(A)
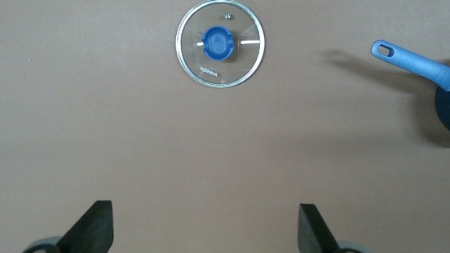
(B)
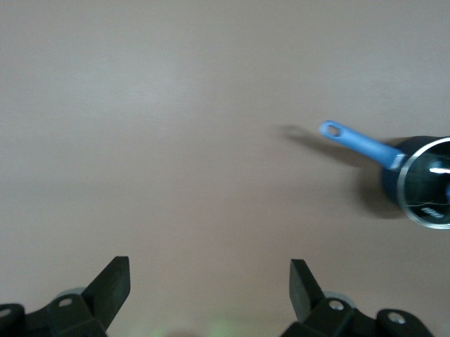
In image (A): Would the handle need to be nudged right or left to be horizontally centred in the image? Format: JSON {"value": "left"}
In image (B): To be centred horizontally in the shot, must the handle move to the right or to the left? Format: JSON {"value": "left"}
